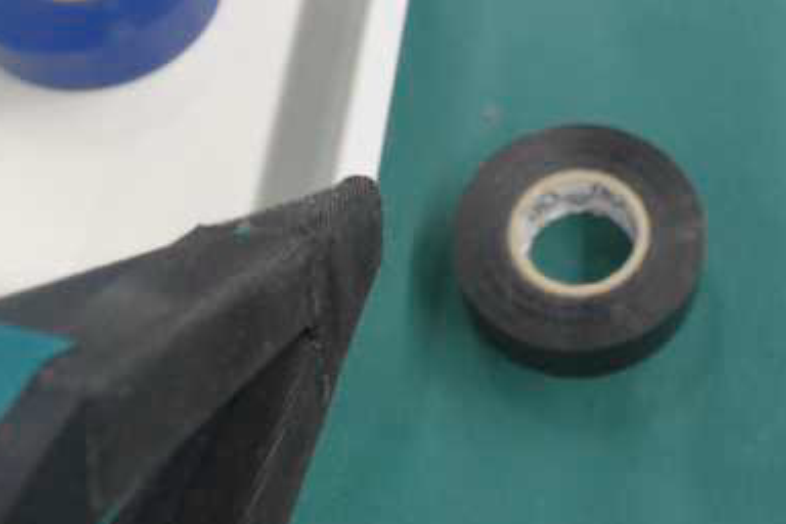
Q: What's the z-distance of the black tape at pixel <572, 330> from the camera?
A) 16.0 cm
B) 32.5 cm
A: B
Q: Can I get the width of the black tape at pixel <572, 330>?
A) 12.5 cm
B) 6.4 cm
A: B
